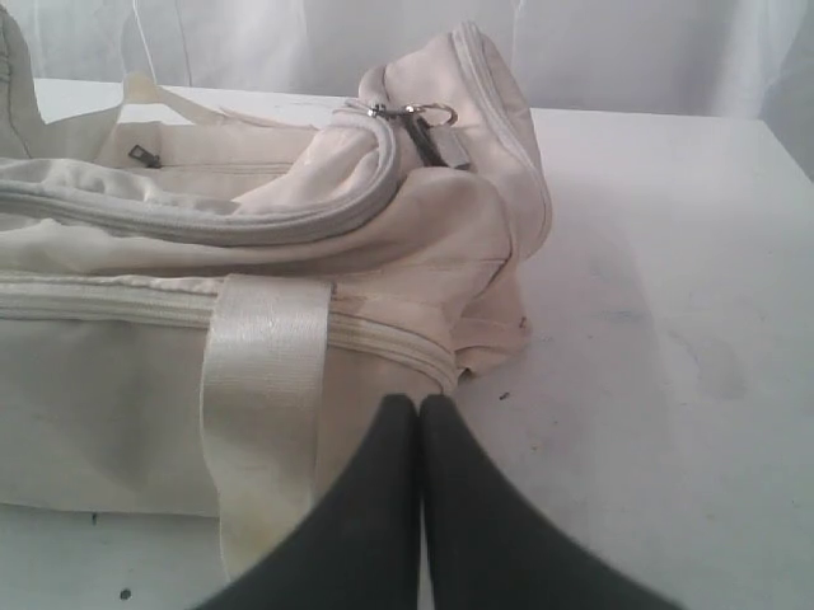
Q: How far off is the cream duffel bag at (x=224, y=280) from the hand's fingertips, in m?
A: 0.129m.
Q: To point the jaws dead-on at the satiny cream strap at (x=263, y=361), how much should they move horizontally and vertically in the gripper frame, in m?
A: Left: 0.046m / down: 0.022m.
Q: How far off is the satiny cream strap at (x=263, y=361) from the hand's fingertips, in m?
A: 0.094m.
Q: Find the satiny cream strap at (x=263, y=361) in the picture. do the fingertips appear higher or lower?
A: Lower.
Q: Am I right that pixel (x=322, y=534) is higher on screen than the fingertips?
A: No.
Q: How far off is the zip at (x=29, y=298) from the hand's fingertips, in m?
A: 0.165m.
